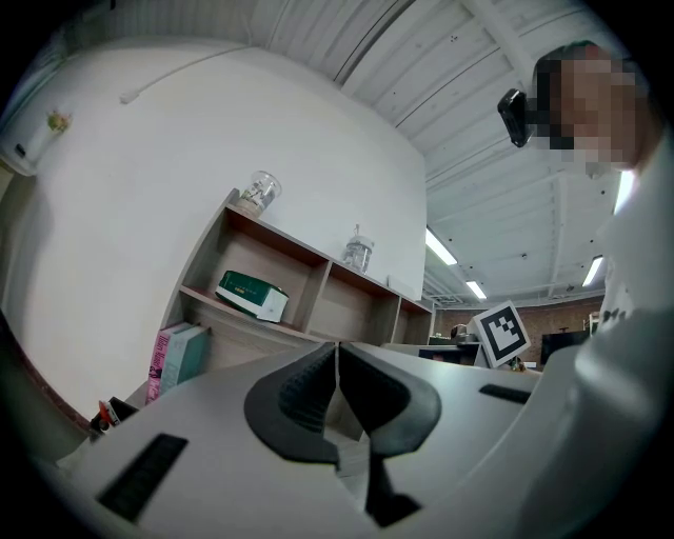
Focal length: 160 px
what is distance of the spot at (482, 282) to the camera 3151 mm
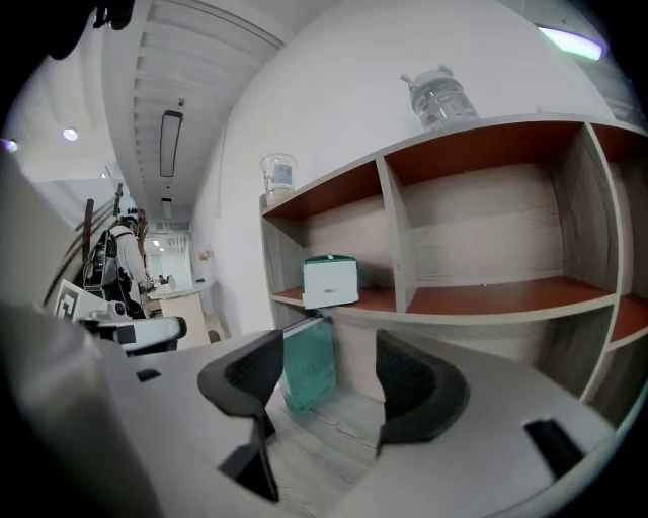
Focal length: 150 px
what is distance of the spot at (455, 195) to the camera 210 mm
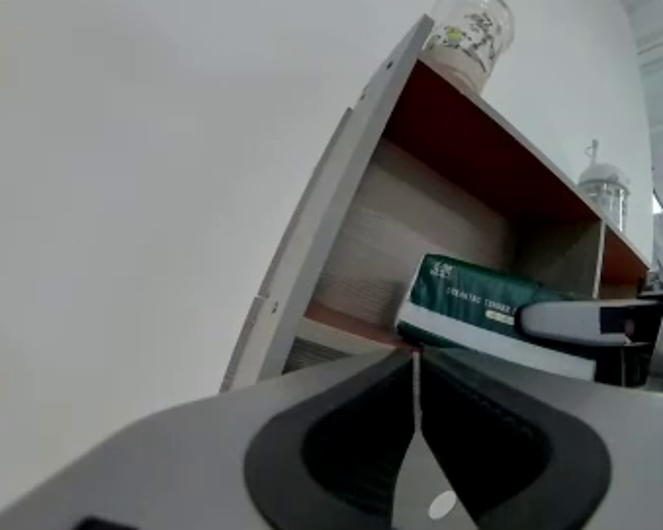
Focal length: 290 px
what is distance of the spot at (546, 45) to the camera 419 mm
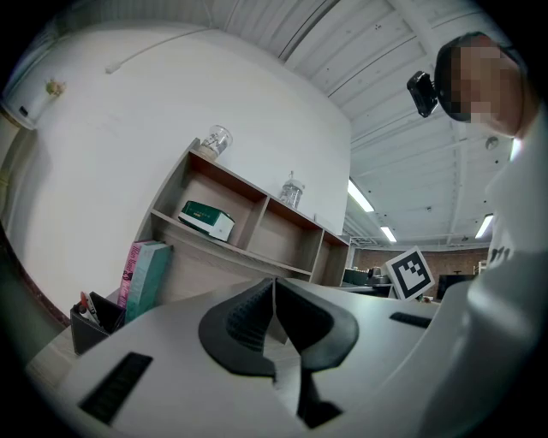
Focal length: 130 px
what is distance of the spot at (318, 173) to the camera 802 mm
